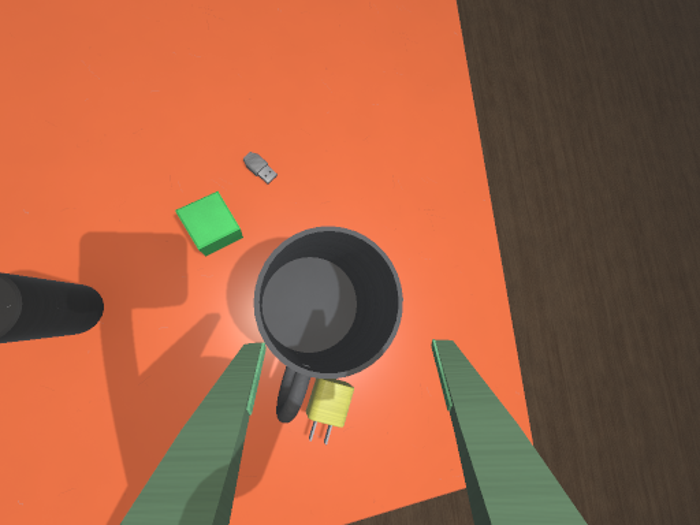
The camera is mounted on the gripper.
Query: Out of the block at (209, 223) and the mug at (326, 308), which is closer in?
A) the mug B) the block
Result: B) the block
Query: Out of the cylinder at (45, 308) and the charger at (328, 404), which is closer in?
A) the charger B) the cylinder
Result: B) the cylinder
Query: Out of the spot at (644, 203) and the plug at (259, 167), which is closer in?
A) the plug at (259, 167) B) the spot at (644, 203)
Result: A) the plug at (259, 167)
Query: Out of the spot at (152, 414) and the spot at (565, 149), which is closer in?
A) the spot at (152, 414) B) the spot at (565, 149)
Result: A) the spot at (152, 414)
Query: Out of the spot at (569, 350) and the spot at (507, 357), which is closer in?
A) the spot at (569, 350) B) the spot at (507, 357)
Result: B) the spot at (507, 357)
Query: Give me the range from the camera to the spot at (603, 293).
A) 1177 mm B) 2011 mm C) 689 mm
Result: A) 1177 mm
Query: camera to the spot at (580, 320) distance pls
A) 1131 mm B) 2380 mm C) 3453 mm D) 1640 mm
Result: A) 1131 mm
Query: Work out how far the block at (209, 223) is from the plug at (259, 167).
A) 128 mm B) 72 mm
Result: B) 72 mm
